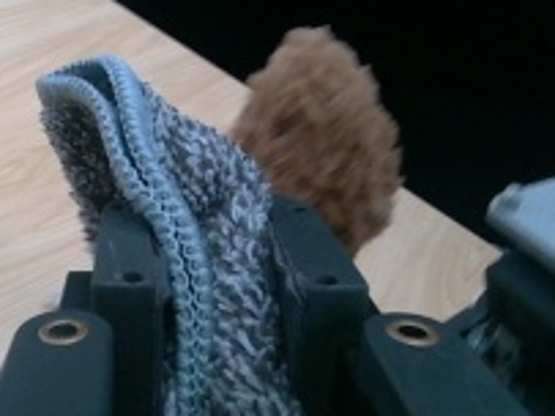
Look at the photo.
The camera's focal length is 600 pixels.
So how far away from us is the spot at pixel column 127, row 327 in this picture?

About 8.0 cm

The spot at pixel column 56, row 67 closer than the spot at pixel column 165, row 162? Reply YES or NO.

NO

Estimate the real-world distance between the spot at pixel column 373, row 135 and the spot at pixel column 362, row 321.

About 14.2 cm

